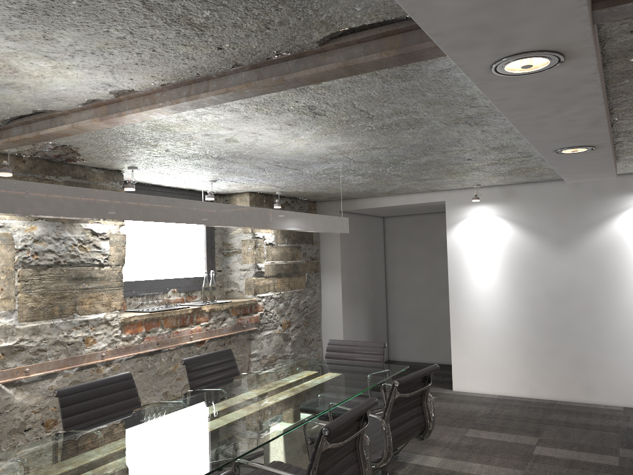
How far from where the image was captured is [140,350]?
4142 mm

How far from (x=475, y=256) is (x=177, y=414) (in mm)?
3925

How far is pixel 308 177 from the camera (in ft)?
15.5

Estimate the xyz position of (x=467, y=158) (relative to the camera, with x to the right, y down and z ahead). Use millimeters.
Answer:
(1107, -577, 4013)

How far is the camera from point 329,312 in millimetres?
6605

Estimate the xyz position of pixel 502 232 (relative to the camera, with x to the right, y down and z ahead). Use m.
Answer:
(1.91, -0.05, 5.63)

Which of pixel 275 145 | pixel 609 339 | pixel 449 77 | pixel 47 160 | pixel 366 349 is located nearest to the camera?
pixel 449 77

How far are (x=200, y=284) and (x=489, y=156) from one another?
294 centimetres

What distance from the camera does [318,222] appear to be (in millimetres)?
3561

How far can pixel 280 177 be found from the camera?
15.2ft

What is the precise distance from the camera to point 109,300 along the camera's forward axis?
13.0 ft

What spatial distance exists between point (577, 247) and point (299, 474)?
12.8 feet

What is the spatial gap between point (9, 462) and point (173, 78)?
1593 mm

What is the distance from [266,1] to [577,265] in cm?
471

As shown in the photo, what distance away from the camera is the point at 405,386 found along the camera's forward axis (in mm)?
2878

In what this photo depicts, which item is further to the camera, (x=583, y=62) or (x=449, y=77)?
(x=449, y=77)

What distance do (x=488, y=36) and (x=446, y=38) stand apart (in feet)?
0.36

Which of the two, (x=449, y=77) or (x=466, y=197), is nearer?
(x=449, y=77)

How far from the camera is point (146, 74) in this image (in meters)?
2.03

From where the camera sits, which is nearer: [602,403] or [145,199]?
[145,199]

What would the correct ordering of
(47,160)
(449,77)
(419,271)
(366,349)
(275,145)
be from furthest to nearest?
(419,271) → (366,349) → (47,160) → (275,145) → (449,77)

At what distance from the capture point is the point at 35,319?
11.4 feet

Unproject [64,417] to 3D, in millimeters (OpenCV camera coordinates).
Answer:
(-1244, 887, 2708)
